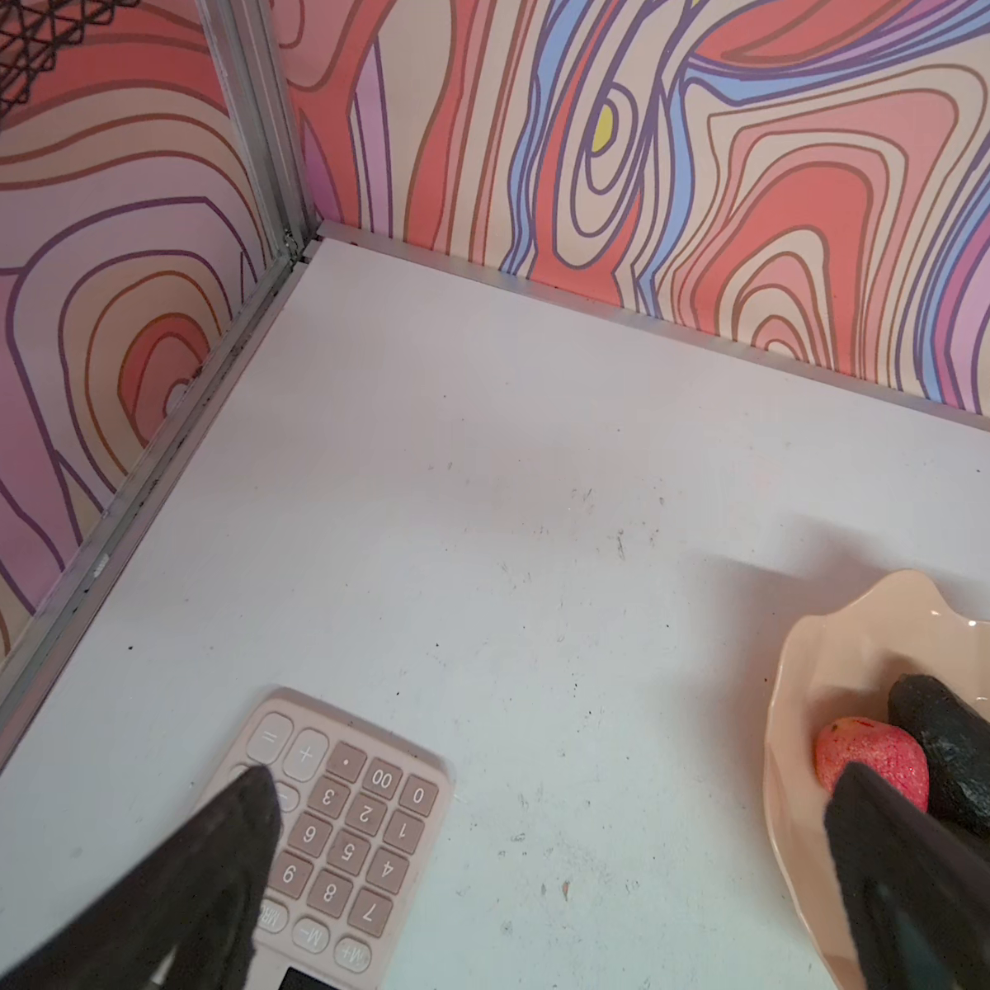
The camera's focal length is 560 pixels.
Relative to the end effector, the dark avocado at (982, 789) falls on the right.
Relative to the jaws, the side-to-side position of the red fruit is 18 cm right.
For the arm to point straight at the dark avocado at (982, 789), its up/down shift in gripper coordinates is 20 cm down.
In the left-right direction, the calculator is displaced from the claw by 10 cm left.
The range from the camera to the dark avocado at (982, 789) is 31 cm.
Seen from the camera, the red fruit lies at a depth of 32 cm.
